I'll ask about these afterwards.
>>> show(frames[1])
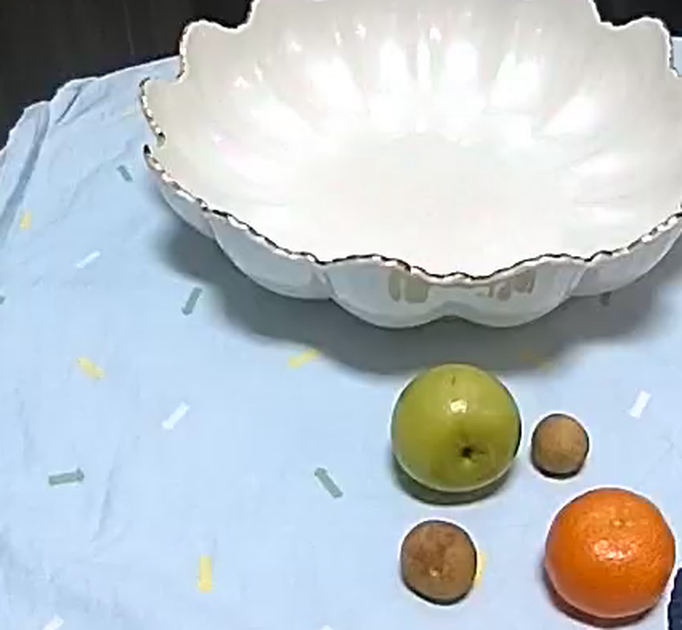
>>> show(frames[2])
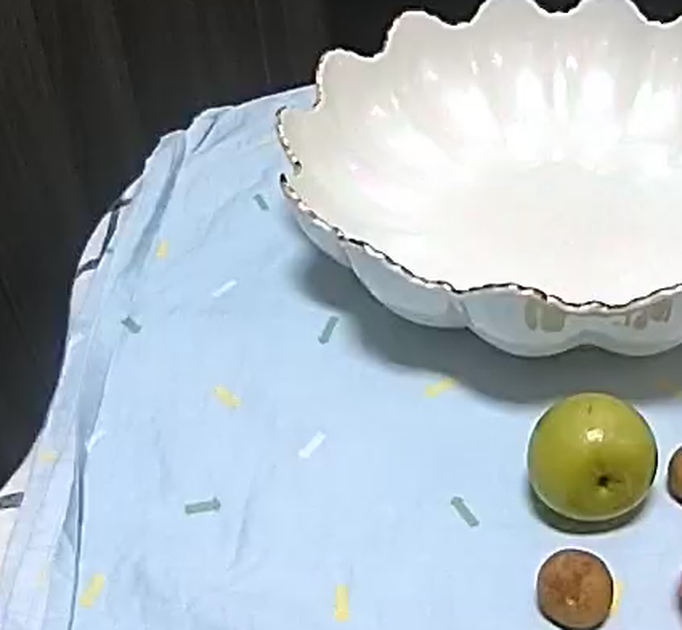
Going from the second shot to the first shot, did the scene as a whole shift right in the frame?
no
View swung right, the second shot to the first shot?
yes
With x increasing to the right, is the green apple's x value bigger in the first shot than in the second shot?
no
